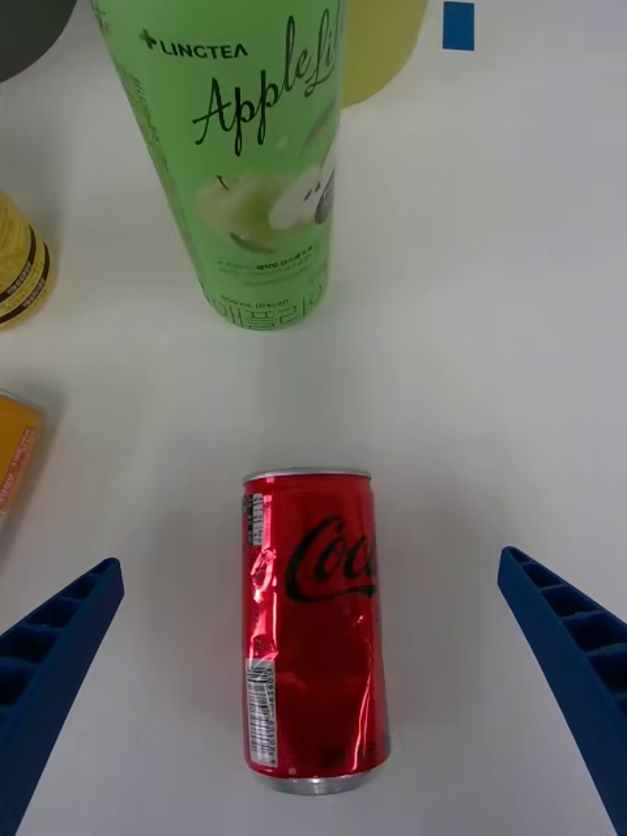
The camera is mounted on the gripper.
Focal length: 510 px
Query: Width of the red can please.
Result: 49 mm
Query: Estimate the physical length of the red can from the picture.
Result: 101 mm
